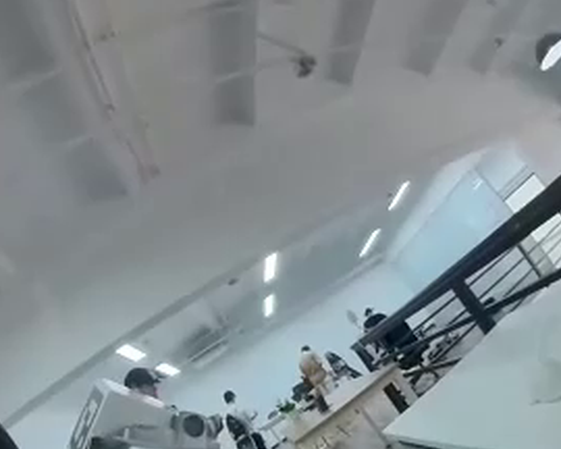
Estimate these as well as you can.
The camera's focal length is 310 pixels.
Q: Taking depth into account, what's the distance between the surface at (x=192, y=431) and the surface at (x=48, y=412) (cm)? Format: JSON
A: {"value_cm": 563.7}
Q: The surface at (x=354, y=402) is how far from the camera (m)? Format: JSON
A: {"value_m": 1.744}
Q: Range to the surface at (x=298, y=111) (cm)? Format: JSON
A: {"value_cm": 419.3}
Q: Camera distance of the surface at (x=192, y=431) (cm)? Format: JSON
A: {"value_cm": 22.0}
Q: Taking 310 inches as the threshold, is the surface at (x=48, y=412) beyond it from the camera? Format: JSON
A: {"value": false}
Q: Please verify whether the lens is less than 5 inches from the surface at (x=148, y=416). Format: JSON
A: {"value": false}
